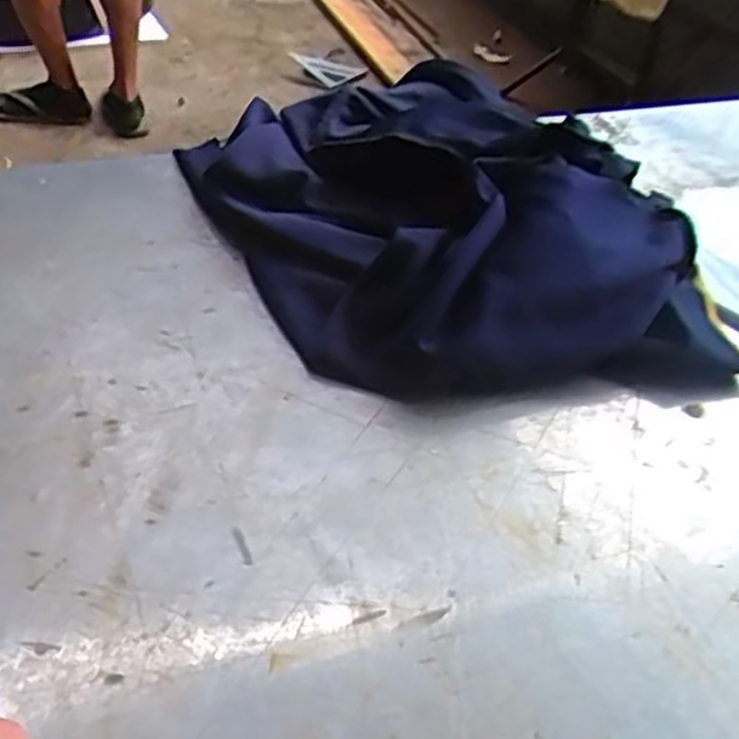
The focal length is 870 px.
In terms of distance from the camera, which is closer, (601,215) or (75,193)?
(601,215)

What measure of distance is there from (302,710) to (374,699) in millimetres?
24

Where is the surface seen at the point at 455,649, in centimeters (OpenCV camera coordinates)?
(3.1, 10.0, 31.1)

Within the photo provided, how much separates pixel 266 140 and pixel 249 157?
1.6 centimetres

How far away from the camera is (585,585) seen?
1.110ft

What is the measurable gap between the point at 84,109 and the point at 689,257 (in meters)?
2.062

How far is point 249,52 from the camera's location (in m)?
2.678

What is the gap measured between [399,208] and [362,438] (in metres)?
0.140

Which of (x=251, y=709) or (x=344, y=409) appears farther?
(x=344, y=409)

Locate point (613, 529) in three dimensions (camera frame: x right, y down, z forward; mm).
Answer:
(101, 66, 360)

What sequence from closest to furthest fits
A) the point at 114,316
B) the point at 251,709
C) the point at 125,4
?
the point at 251,709 < the point at 114,316 < the point at 125,4

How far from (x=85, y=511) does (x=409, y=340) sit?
15.6 centimetres

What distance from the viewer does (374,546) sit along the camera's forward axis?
1.119ft

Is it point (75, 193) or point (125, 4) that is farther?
point (125, 4)

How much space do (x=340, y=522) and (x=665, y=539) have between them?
0.445ft

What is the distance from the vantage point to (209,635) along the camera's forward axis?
30.8 centimetres

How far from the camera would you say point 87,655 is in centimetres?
29.7

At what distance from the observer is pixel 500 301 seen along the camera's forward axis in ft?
1.300

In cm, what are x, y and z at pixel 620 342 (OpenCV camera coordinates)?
(12.3, -1.3, 42.3)

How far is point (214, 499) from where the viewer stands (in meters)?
0.351

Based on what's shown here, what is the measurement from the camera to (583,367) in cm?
42.2

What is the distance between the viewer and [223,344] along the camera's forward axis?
42.3 centimetres

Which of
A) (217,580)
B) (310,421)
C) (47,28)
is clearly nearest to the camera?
(217,580)
